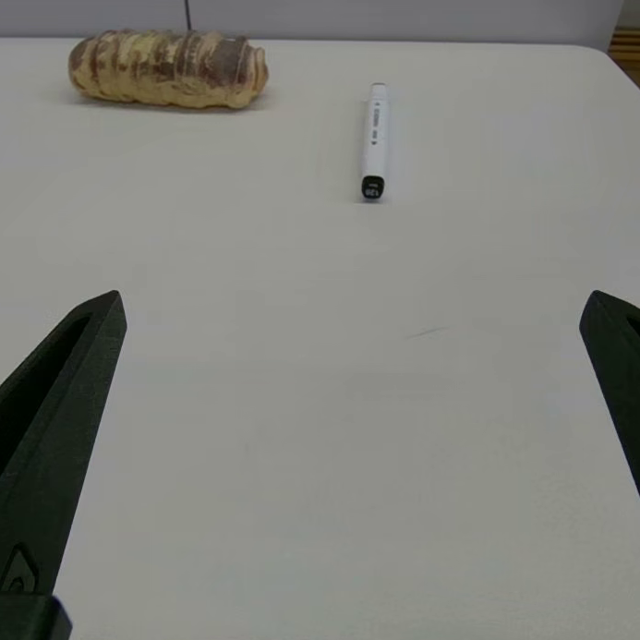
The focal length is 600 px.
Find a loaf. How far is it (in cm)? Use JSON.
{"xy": [167, 68], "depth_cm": 44.6}
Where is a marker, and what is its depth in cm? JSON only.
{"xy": [374, 141], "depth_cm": 40.3}
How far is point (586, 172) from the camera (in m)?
0.399
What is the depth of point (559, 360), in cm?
27.2
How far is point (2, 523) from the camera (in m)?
0.073
